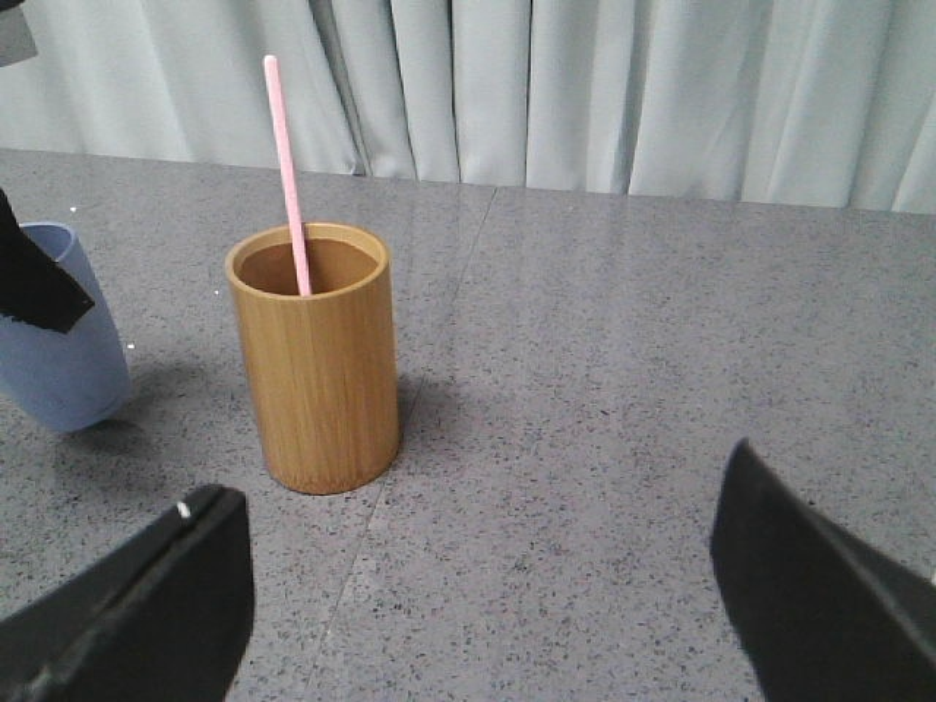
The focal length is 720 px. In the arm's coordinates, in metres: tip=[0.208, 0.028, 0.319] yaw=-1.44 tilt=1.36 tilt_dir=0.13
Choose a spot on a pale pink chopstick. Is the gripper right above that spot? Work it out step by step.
Pale pink chopstick: at (271, 66)
Where the gripper would land: below the image
Gap right in the image: about -0.094 m
Gap up in the image: about 0.281 m
Image right, in the arm's axes = (cos(yaw), sin(yaw)) = (cos(-1.44), sin(-1.44)) = (0.130, -0.991)
Image up, in the arm's axes = (-sin(yaw), cos(yaw)) = (0.991, 0.130)
Move = gap right * image right + gap up * image up = -0.094 * (0.130, -0.991) + 0.281 * (0.991, 0.130) = (0.266, 0.130) m
New position = tip + move = (0.208, 0.028) + (0.266, 0.130) = (0.474, 0.158) m
Distance to move = sqrt(0.266^2 + 0.130^2) = 0.296 m
Lined up (within 0.02 m)? 0.296 >= 0.02, so no
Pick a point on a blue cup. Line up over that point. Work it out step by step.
Blue cup: at (69, 379)
Where the gripper would land: below the image
Gap right in the image: about -0.219 m
Gap up in the image: about 0.232 m
Image right, in the arm's axes = (cos(yaw), sin(yaw)) = (cos(-1.44), sin(-1.44)) = (0.130, -0.991)
Image up, in the arm's axes = (-sin(yaw), cos(yaw)) = (0.991, 0.130)
Move = gap right * image right + gap up * image up = -0.219 * (0.130, -0.991) + 0.232 * (0.991, 0.130) = (0.201, 0.247) m
New position = tip + move = (0.208, 0.028) + (0.201, 0.247) = (0.409, 0.275) m
Distance to move = sqrt(0.201^2 + 0.247^2) = 0.318 m
Lined up before moving (within 0.02 m)? 0.318 >= 0.02, so no
